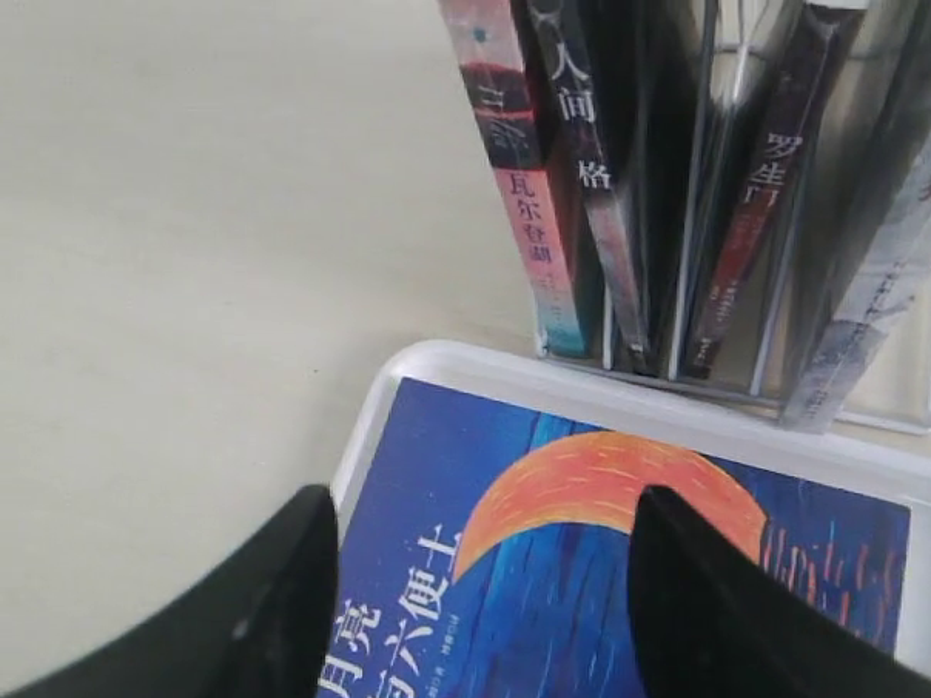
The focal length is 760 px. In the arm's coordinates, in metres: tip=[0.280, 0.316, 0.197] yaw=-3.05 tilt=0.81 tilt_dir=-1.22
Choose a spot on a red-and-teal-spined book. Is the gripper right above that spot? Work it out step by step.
Red-and-teal-spined book: at (524, 185)
Going straight down, the gripper lands at: (608, 619)
Error right in the picture ≈ -0.007 m
Error up in the picture ≈ 0.114 m
Picture right, in the arm's axes = (cos(yaw), sin(yaw)) = (cos(-3.05), sin(-3.05)) = (-0.996, -0.091)
Picture up, in the arm's axes = (-sin(yaw), cos(yaw)) = (0.091, -0.996)
Move = error right × picture right + error up × picture up = -0.007 × (-0.996, -0.091) + 0.114 × (0.091, -0.996) = (0.017, -0.113) m
Target = tip + move = (0.280, 0.316) + (0.017, -0.113) = (0.297, 0.203) m
Distance to move = √(0.017² + (-0.113)²) = 0.114 m
Lined up (within 0.02 m)? 0.114 ≥ 0.02, so no
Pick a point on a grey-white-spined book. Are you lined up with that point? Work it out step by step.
Grey-white-spined book: at (910, 216)
Going straight down, the gripper lands at: (608, 619)
Error right in the picture ≈ 0.089 m
Error up in the picture ≈ 0.080 m
Picture right, in the arm's axes = (cos(yaw), sin(yaw)) = (cos(-3.05), sin(-3.05)) = (-0.996, -0.091)
Picture up, in the arm's axes = (-sin(yaw), cos(yaw)) = (0.091, -0.996)
Move = error right × picture right + error up × picture up = 0.089 × (-0.996, -0.091) + 0.080 × (0.091, -0.996) = (-0.081, -0.088) m
Target = tip + move = (0.280, 0.316) + (-0.081, -0.088) = (0.199, 0.228) m
Distance to move = √((-0.081)² + (-0.088)²) = 0.120 m
Lined up (within 0.02 m)? 0.120 ≥ 0.02, so no
